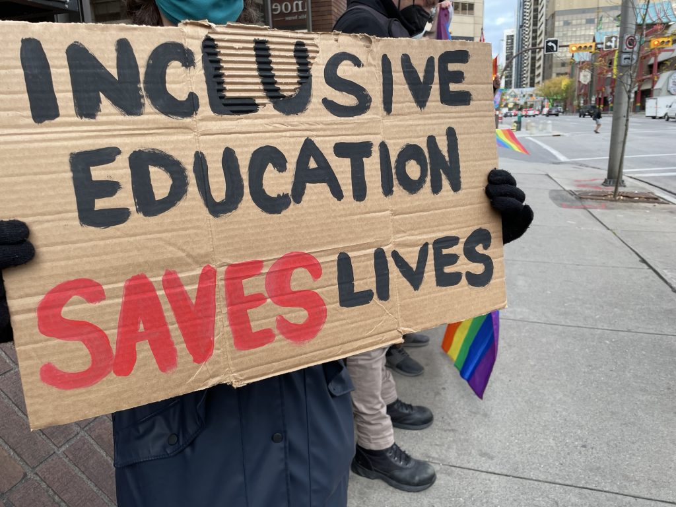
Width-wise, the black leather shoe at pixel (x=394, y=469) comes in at 0.13 m.
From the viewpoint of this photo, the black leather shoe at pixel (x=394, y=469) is 2.34 m away.
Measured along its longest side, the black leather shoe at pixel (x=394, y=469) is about 0.27 m.
